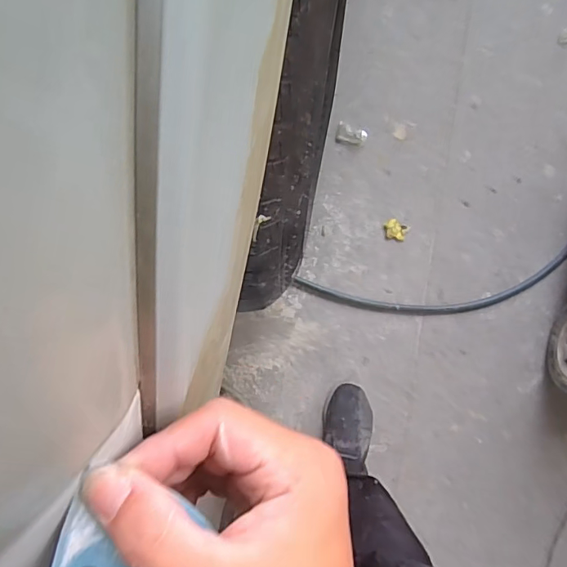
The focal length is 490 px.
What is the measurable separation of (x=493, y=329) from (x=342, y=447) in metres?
0.398

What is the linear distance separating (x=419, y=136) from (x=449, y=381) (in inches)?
20.20

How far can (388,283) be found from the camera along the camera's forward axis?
1021mm

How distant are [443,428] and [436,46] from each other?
0.786m

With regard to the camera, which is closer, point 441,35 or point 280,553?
point 280,553

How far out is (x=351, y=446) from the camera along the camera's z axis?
0.978 metres

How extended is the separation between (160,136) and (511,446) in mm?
1128

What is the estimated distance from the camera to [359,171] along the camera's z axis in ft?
3.294

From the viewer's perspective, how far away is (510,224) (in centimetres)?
100.8

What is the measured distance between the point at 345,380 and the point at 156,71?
0.969 metres

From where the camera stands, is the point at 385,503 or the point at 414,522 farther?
the point at 414,522

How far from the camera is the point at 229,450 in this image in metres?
0.178

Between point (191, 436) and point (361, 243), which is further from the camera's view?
point (361, 243)

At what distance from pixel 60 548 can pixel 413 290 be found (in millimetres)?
920

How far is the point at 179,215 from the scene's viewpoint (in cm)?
13.1

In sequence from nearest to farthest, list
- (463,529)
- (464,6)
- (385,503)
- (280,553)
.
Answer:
(280,553)
(385,503)
(464,6)
(463,529)

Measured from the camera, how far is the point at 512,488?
1.057 metres

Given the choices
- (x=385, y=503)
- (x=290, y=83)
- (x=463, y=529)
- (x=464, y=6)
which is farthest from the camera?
(x=463, y=529)

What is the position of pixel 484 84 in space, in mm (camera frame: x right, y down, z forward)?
(403, -400, 986)

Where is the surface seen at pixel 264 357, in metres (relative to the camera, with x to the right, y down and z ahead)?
(-0.040, 0.154, 1.023)

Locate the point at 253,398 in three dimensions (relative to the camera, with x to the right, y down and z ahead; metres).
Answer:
(-0.062, 0.238, 1.016)

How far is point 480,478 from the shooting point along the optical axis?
1.055 metres

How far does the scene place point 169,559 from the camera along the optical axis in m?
0.153
